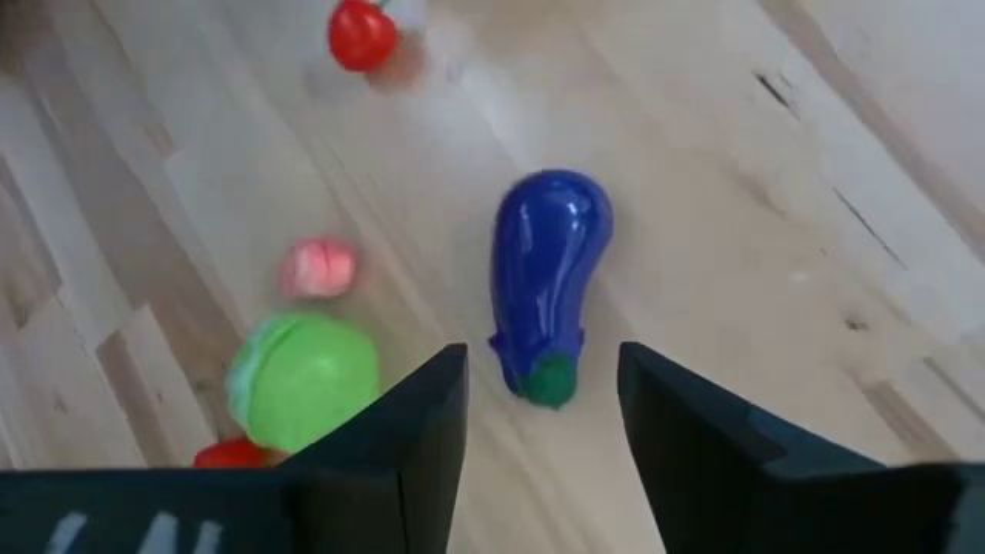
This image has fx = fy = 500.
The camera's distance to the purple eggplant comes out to 15 cm.
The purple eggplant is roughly 3 cm across.
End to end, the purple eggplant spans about 7 cm.
